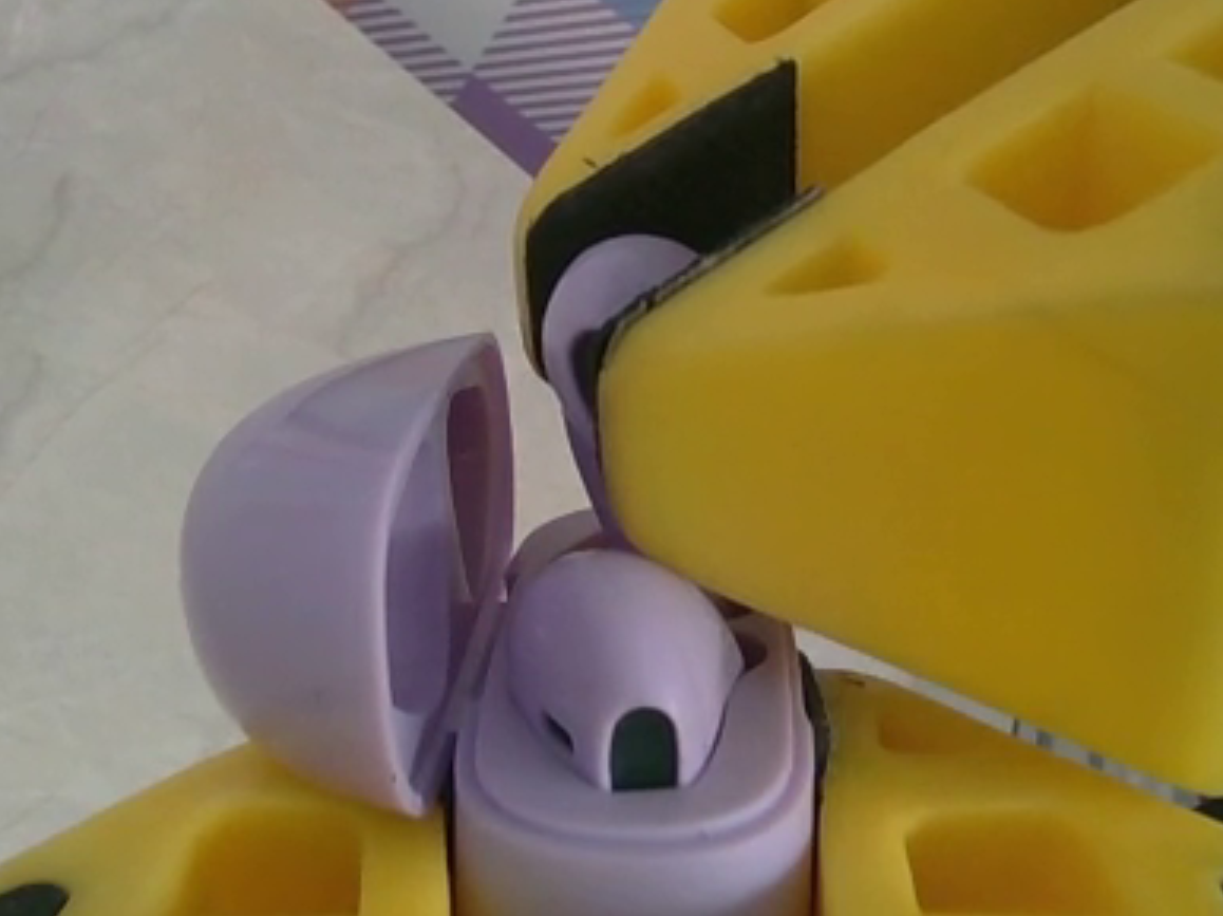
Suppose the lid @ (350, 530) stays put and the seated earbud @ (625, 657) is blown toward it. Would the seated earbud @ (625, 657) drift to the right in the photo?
no
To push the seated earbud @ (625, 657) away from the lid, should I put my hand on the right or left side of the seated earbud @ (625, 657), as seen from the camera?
left
